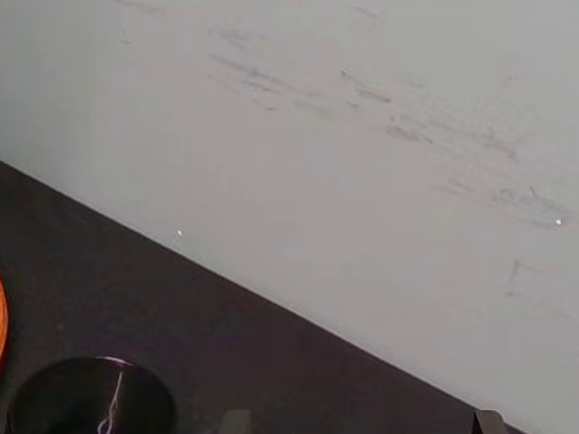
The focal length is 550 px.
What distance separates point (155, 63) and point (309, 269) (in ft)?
0.641

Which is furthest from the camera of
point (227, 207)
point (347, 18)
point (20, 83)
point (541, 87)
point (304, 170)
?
point (20, 83)

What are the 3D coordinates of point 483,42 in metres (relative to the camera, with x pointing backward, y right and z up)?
(-0.344, 0.122, 0.109)

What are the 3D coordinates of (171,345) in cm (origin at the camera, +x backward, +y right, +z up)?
(-36.1, -7.6, -8.4)

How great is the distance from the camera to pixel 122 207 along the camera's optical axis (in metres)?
0.487

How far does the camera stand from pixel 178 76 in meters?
0.434

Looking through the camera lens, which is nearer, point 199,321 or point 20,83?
point 199,321

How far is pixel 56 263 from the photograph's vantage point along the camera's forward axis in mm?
405

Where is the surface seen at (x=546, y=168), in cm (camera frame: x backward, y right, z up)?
(-34.7, 16.7, 3.2)

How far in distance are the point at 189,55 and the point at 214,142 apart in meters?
0.065

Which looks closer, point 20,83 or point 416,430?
point 416,430

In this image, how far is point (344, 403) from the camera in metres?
0.355

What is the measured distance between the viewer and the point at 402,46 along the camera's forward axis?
364 millimetres

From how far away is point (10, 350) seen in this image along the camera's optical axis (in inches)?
12.60

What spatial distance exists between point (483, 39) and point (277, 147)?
160 millimetres

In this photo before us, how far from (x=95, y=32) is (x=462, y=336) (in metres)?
0.365

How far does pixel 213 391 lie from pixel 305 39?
24.1cm

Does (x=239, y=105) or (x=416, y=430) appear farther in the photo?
(x=239, y=105)

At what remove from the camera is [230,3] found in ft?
1.325

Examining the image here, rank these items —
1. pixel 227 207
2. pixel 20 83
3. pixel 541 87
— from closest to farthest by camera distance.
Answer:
pixel 541 87
pixel 227 207
pixel 20 83

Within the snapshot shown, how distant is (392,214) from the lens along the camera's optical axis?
15.53 inches

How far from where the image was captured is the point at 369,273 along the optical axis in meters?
0.413

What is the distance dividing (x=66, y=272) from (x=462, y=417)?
29.9 centimetres
